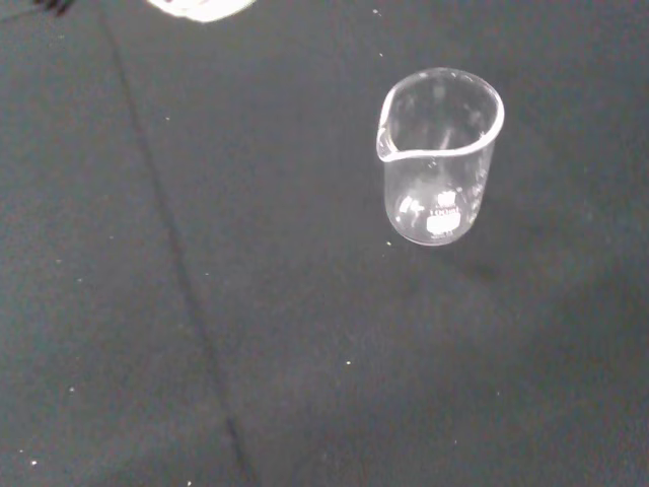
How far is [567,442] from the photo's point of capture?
26.9cm

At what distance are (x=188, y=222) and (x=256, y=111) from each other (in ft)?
0.296

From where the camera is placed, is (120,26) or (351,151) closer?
(351,151)

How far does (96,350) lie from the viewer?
12.12 inches

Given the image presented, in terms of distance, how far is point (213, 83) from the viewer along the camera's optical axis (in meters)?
0.405

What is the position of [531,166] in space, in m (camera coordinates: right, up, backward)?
(0.116, 0.044, -0.352)

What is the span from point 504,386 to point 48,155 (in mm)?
293

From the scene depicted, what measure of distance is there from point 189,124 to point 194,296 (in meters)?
0.123

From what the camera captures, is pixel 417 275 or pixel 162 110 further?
pixel 162 110

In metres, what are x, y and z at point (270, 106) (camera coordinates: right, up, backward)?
(-0.036, 0.088, -0.391)

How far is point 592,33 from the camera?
1.341ft

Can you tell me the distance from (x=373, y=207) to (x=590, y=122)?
141 mm

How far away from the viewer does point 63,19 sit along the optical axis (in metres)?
0.450

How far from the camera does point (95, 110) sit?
1.307 feet

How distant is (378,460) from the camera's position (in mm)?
270

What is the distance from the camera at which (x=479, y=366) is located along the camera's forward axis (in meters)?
0.290

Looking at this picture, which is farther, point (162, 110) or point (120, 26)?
point (120, 26)
